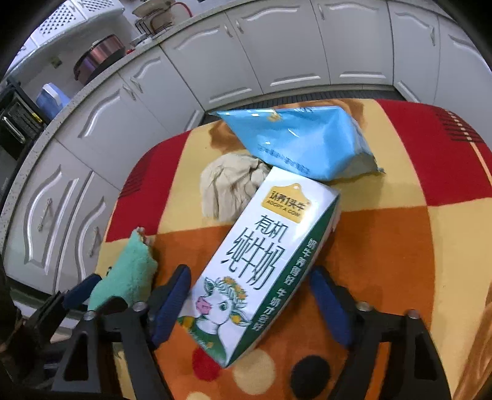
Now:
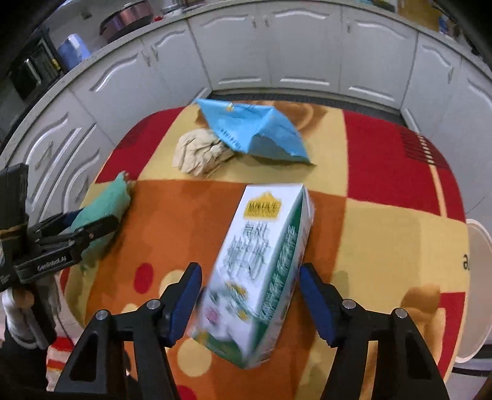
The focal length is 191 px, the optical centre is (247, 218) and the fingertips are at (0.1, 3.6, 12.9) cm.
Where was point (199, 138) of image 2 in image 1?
[229, 167]
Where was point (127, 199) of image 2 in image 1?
[152, 264]
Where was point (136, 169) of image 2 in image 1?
[153, 219]
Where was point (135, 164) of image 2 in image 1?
[149, 213]
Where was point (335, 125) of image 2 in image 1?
[380, 118]
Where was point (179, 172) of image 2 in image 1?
[215, 221]
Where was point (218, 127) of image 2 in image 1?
[259, 146]
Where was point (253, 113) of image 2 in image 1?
[308, 119]
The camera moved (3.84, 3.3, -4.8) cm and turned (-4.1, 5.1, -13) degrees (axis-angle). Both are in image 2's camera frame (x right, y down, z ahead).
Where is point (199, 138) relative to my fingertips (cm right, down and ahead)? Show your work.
Same point in image 1: (229, 167)
Lens distortion: too large to triangulate
Depth by eye: about 16.9 cm
Right of the camera: about -4.7 cm
Down from the camera: about -7.8 cm
Offset = (right, down, depth) - fingertips = (-4.7, -7.8, 16.9) - (0.1, 3.6, 12.9) = (-4.8, -11.4, 4.0) cm
Would the fingertips close on that exact spot? no
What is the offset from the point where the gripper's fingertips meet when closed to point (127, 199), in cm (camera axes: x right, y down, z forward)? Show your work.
Same point in image 1: (152, 264)
Lens distortion: too large to triangulate
Depth by eye: about 19.1 cm
Right of the camera: about -14.1 cm
Down from the camera: about -2.3 cm
Offset = (right, down, depth) - fingertips = (-14.1, -2.3, 19.1) - (0.1, 3.6, 12.9) = (-14.2, -5.9, 6.2) cm
Would the fingertips close on that exact spot? no
